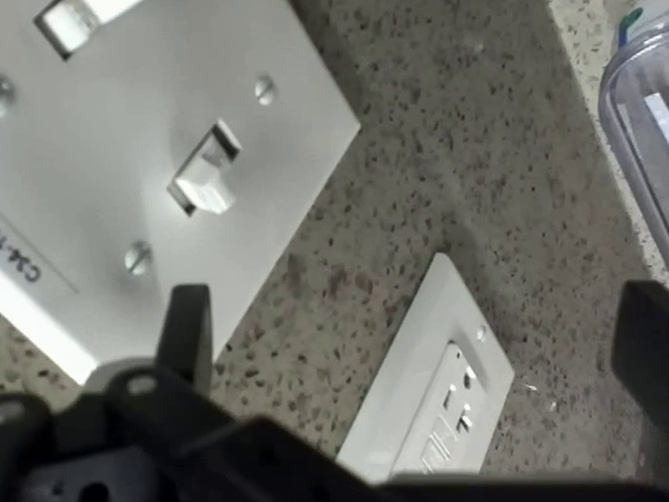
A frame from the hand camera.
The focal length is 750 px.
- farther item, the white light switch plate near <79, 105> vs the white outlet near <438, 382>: The white outlet
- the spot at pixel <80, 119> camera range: 15.2 cm
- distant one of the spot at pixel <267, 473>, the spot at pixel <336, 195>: The spot at pixel <336, 195>
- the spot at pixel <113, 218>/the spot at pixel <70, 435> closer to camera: The spot at pixel <70, 435>
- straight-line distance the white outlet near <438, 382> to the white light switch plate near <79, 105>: 15.4 cm
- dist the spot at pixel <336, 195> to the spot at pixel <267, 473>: 14.3 cm
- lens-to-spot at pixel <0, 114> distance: 13.8 cm
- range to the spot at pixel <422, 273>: 26.1 cm
